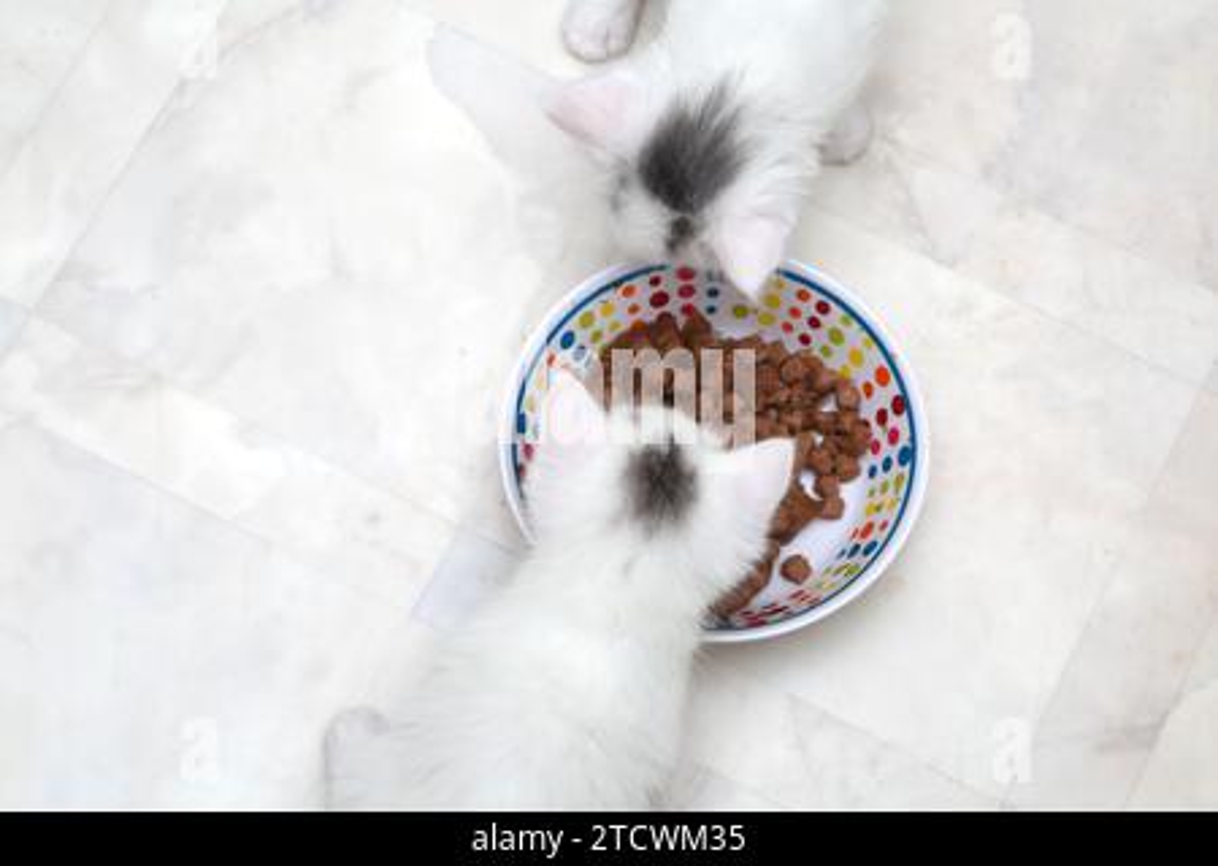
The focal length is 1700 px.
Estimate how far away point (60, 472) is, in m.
0.737
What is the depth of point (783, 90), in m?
0.649
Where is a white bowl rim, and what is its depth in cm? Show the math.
Pixel: (883, 347)
Edge pixels: (521, 358), (921, 499)
Apparent span = √((921 - 521)² + (499 - 358)²) = 424 px
Real span ≈ 17.0 cm
Distance from the camera = focal length × real span / apparent span = 1700 × 17.0 / 424 = 68.2 cm
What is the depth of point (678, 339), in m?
0.706
